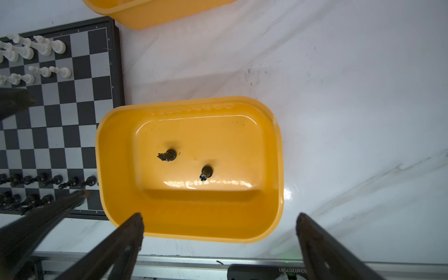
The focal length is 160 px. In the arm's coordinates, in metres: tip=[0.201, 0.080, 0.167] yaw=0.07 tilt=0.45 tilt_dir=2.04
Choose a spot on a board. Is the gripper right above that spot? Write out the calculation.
Board: pixel (61, 135)
Going straight down, the gripper lands at: (234, 161)
Offset right in the image ≈ -0.308 m
Offset up in the image ≈ 0.036 m
Image right, in the arm's axes = (cos(yaw), sin(yaw)) = (cos(0.07), sin(0.07)) = (0.998, 0.070)
Image up, in the arm's axes = (-sin(yaw), cos(yaw)) = (-0.070, 0.998)
Move = offset right · image right + offset up · image up = -0.308 · (0.998, 0.070) + 0.036 · (-0.070, 0.998) = (-0.310, 0.014) m
Target = tip + move = (0.201, 0.080) + (-0.310, 0.014) = (-0.109, 0.094) m
Distance to move = √((-0.310)² + 0.014²) = 0.310 m
Lined up (within 0.02 m)? 0.310 ≥ 0.02, so no
